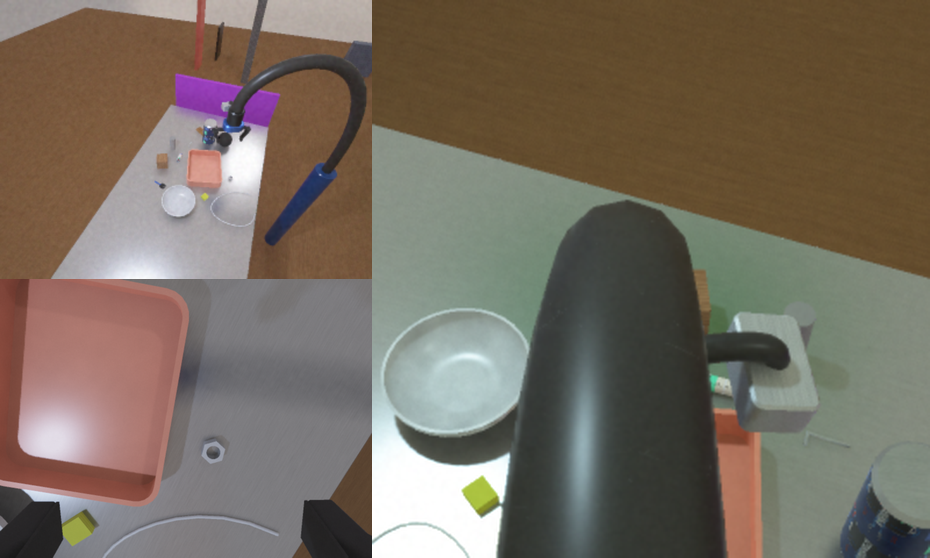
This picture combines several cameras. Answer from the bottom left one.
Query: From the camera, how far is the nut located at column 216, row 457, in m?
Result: Estimated at 0.315 m.
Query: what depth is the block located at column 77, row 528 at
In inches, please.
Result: Roughly 12.8 in from the viewpoint.
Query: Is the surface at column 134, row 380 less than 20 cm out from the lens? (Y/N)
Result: N
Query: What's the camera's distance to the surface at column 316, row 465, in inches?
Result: I'd say 12.8 in.
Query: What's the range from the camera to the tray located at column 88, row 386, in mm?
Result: It's 303 mm away.
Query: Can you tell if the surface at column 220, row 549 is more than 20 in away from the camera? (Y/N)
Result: N
